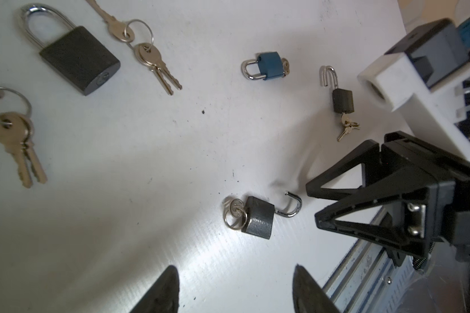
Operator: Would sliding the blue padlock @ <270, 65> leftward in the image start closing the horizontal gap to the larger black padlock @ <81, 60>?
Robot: Yes.
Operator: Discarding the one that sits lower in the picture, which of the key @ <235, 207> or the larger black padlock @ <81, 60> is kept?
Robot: The larger black padlock.
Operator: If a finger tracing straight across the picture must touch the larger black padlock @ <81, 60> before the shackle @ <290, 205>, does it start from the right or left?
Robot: Left.
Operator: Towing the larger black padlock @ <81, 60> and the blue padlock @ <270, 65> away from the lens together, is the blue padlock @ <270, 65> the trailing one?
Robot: No.
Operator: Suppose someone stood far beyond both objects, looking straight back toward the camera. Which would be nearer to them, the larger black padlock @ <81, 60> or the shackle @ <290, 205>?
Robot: The shackle.
